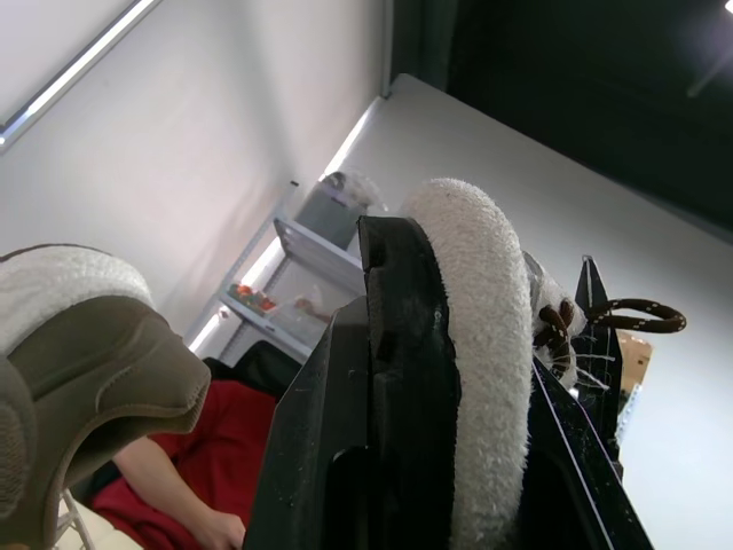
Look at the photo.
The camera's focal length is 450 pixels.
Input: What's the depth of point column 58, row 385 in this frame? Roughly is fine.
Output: 170mm
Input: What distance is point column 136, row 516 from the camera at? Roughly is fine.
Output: 854mm
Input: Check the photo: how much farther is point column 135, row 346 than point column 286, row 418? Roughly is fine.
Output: 129mm
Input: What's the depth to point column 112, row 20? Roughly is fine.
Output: 977mm
